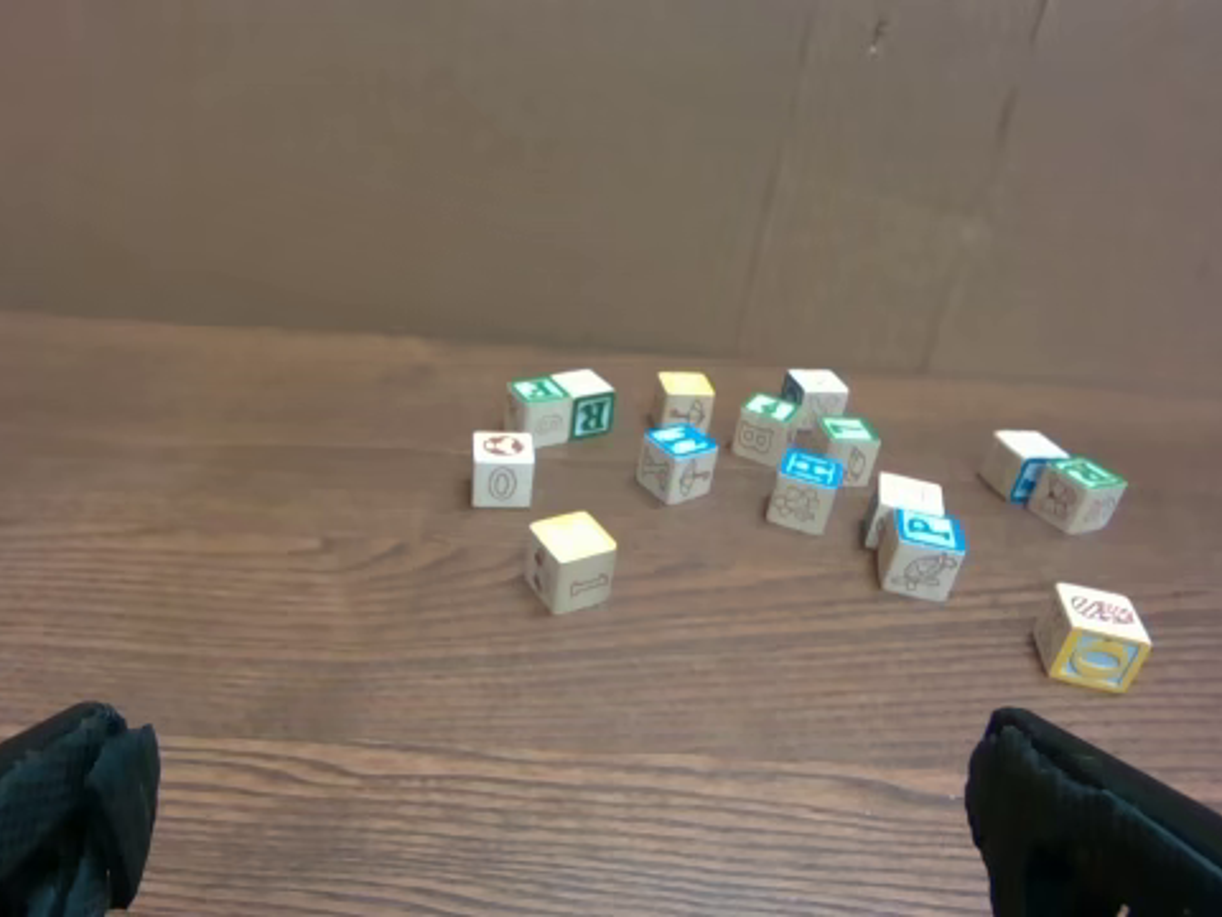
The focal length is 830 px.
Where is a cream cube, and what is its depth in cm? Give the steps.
Position in the image: (574, 548)
Opposite edges: (570, 515), (570, 610)
Apparent size = 610 - 515 = 95 px
Actual size ~ 4.1 cm
Distance = focal length * actual size / apparent size = 830 * 4.1 / 95 = 35.8 cm
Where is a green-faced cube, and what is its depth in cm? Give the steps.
Position in the image: (1078, 495)
Opposite edges: (1060, 528), (1093, 462)
Apparent size = sqrt((1093 - 1060)**2 + (528 - 462)**2) = 74 px
Actual size ~ 4.1 cm
Distance = focal length * actual size / apparent size = 830 * 4.1 / 74 = 46.0 cm
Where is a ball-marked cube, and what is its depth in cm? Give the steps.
Position in the image: (925, 543)
Opposite edges: (914, 597), (928, 514)
Apparent size = sqrt((928 - 914)**2 + (597 - 514)**2) = 84 px
Actual size ~ 3.9 cm
Distance = focal length * actual size / apparent size = 830 * 3.9 / 84 = 38.5 cm
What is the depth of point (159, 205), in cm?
59.4
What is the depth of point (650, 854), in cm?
26.5
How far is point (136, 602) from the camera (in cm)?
34.8
